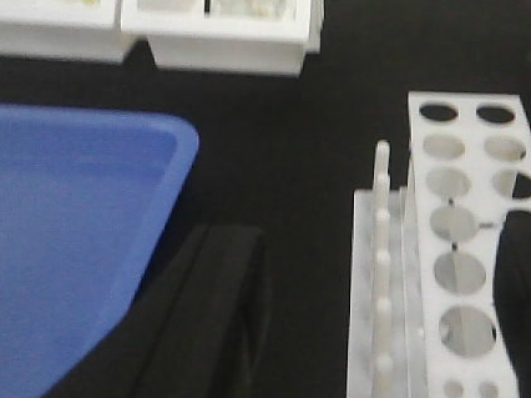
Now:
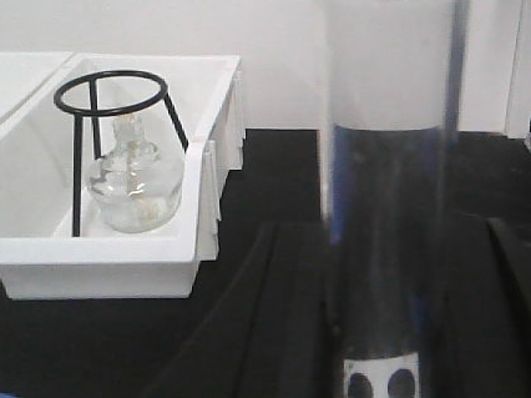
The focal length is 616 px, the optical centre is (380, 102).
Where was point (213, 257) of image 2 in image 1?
[317, 51]
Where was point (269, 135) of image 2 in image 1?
out of view
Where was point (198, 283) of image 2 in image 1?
[305, 70]
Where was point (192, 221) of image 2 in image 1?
[306, 9]
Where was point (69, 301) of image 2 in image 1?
[204, 73]
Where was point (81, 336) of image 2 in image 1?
[217, 96]
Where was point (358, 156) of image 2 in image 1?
moved
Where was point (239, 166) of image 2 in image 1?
out of view
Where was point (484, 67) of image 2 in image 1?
out of view
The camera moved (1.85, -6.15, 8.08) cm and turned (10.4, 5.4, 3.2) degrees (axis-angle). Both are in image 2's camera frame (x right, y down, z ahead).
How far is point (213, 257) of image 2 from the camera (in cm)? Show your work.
Match in image 1: (317, 51)
Lens distortion: small
With the camera's turn undone = (317, 51) rotated by (-10.4, -5.4, -3.2) degrees = (258, 169)
Parallax in y = 169 - 257 = -88 px
Pixels from centre = 169 - 102 = 67 px
Depth = (focal length * move down - pixels from centre * move ahead) / parallax = (616 * (-6.15) - 67 * 8.08) / (-88) = (-3788.4 - 541.36) / (-88) = -4329.76 / (-88) = 49.2 cm
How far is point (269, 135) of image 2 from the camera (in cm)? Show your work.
Match in image 1: out of view, so can't triangulate
Depth by eye: about 69.3 cm
